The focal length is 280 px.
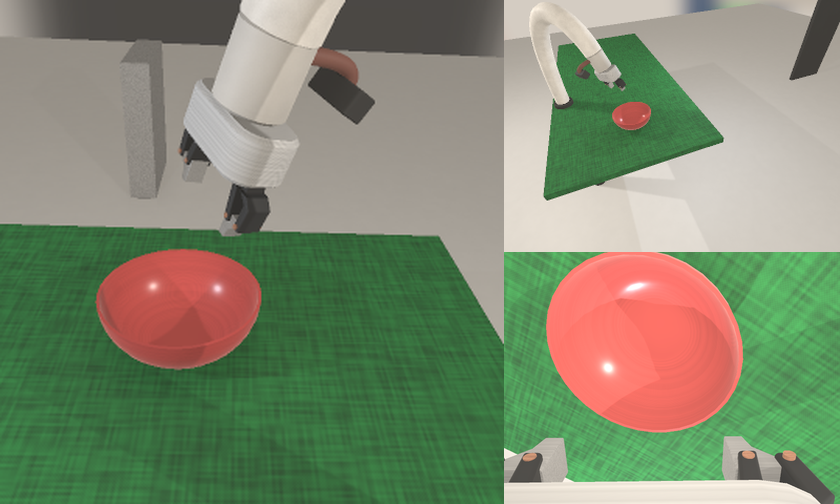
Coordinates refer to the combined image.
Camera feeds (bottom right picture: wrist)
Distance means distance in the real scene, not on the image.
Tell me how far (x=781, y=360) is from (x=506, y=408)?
1.182 feet

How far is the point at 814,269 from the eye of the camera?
228 mm

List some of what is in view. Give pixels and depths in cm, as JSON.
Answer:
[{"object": "bowl", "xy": [644, 340], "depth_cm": 28.6}]

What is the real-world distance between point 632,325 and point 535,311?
0.11 m

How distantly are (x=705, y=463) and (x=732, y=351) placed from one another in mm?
194

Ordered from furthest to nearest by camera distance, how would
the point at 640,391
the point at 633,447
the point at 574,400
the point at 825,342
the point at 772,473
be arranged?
1. the point at 633,447
2. the point at 574,400
3. the point at 640,391
4. the point at 825,342
5. the point at 772,473

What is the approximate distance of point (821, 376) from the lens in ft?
0.91

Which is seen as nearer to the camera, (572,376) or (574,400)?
(572,376)

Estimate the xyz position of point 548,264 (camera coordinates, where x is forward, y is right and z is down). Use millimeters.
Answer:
(266, -118, -108)

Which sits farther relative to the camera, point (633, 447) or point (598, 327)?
point (633, 447)

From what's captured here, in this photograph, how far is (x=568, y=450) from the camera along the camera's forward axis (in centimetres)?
41.1

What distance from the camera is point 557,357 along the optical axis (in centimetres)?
25.0

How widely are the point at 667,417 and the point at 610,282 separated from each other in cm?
13.7

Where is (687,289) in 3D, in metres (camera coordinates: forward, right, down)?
(0.242, 0.013, -0.076)

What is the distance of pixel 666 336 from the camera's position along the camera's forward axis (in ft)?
0.92

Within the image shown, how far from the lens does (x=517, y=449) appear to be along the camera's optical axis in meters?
0.43

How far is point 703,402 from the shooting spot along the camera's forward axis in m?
0.27

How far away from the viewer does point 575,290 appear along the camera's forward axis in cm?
23.0
